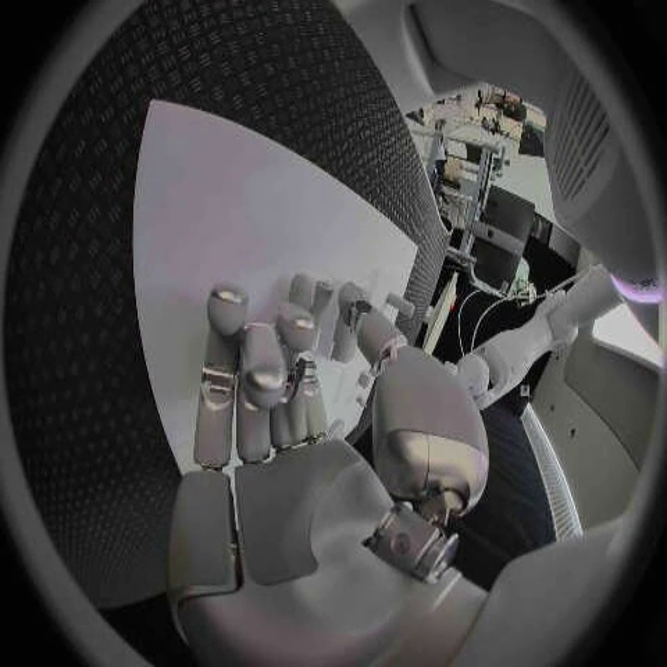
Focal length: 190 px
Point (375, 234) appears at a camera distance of 0.193m.
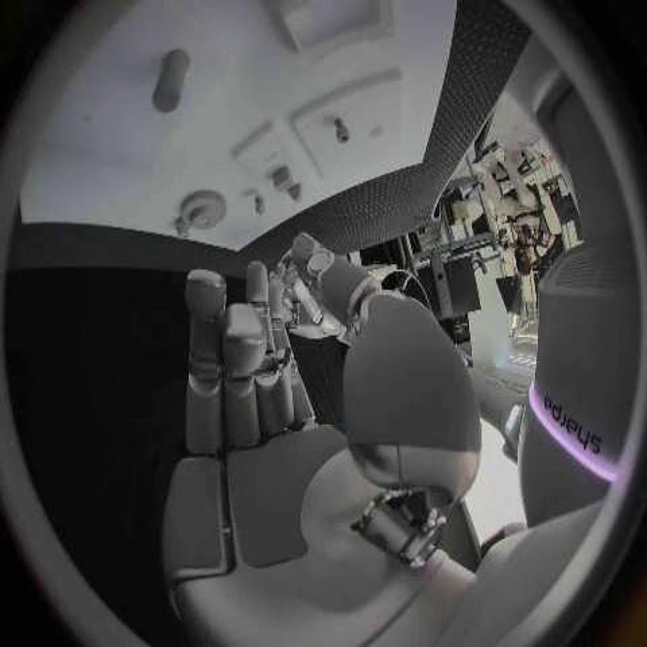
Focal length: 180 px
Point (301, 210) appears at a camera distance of 0.303m.
